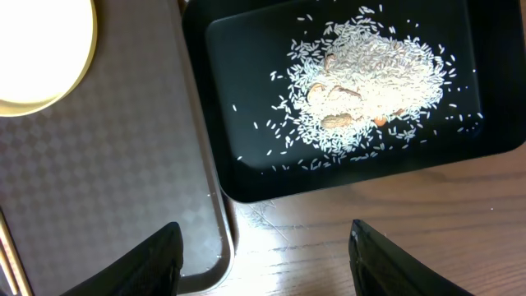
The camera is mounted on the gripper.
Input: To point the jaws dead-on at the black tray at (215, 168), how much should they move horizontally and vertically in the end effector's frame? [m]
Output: left 0.043, then down 0.051
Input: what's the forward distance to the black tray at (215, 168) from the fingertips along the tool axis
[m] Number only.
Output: 0.147
